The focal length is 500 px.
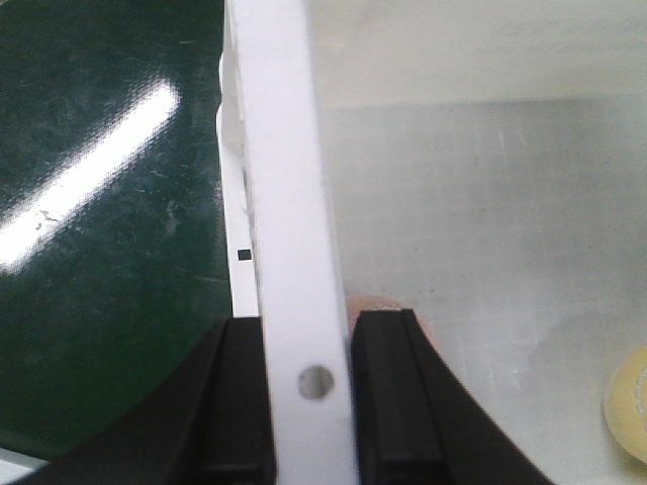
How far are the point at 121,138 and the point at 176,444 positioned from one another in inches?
12.20

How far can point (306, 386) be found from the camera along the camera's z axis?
3.33 inches

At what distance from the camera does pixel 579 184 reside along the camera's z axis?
355 millimetres

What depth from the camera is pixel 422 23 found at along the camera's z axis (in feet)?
0.78

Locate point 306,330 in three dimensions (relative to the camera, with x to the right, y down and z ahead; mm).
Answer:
(-1, 19, 87)

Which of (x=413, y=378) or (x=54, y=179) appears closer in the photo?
(x=413, y=378)

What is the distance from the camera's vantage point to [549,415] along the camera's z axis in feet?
1.06

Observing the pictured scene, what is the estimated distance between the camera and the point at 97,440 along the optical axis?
7.2 cm

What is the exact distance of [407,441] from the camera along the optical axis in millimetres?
73

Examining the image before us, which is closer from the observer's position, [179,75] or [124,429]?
[124,429]

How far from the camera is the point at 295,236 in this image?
92mm

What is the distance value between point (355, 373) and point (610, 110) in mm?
360

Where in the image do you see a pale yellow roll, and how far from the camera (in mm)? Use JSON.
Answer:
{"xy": [629, 405], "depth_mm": 308}

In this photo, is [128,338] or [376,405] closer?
[376,405]

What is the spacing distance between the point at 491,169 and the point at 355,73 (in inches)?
4.87

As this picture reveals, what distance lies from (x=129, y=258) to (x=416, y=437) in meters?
0.29

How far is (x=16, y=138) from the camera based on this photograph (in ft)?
1.10

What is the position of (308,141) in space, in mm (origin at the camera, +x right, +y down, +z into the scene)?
(-1, -15, 96)
